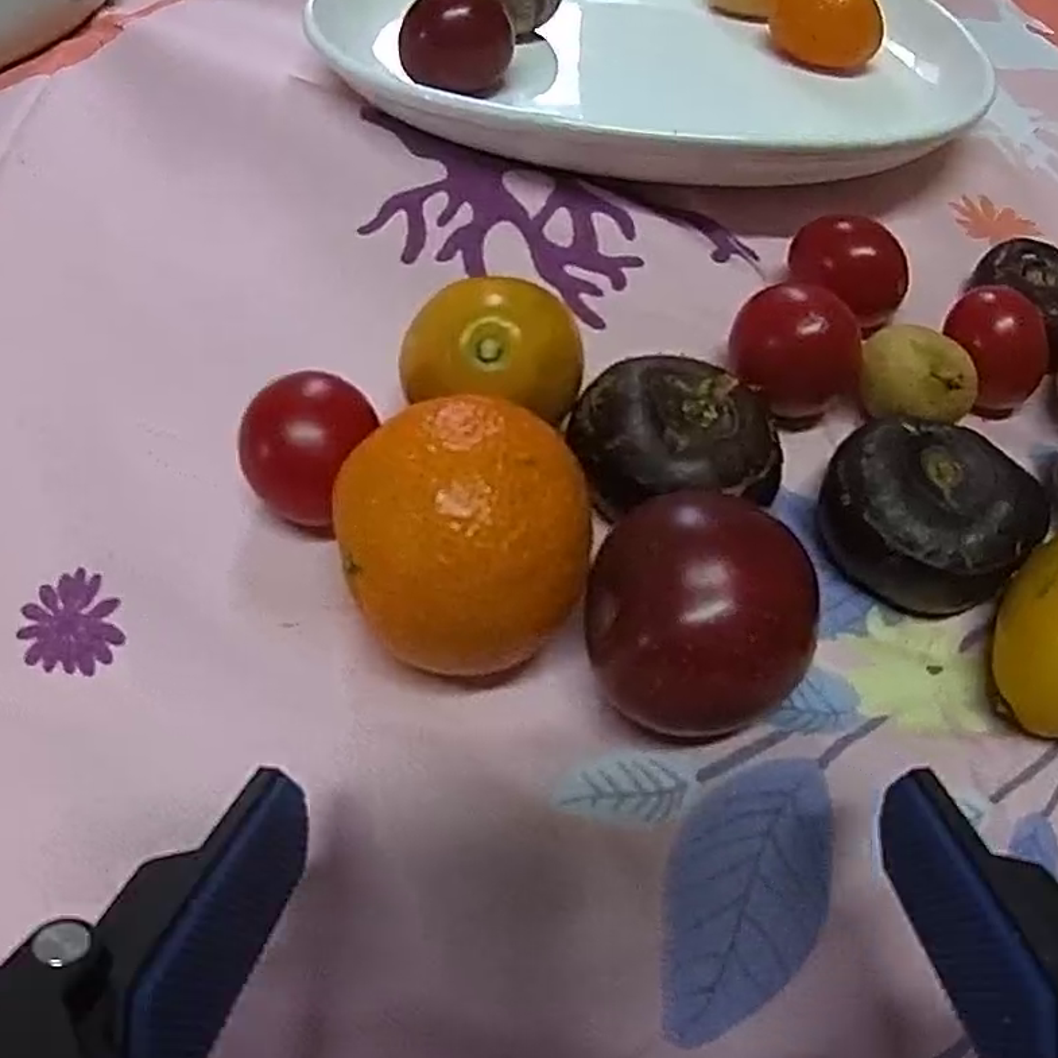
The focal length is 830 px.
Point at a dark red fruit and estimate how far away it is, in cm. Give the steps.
Position in the image: (698, 611)
Opposite edges: (702, 492), (702, 739)
Apparent size = 739 - 492 = 247 px
True size ≈ 3.9 cm
Distance from the camera = focal length × true size / apparent size = 830 × 3.9 / 247 = 13.1 cm
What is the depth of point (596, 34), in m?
0.28
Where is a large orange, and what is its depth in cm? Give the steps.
Position in the image: (467, 502)
Opposite edges: (434, 399), (499, 673)
Apparent size = √((499 - 434)² + (673 - 399)²) = 282 px
True size ≈ 4.5 cm
Distance from the camera = focal length × true size / apparent size = 830 × 4.5 / 282 = 13.2 cm
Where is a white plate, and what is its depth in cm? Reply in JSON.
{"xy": [646, 88], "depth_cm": 25.2}
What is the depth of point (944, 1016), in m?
0.11
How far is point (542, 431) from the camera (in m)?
0.14
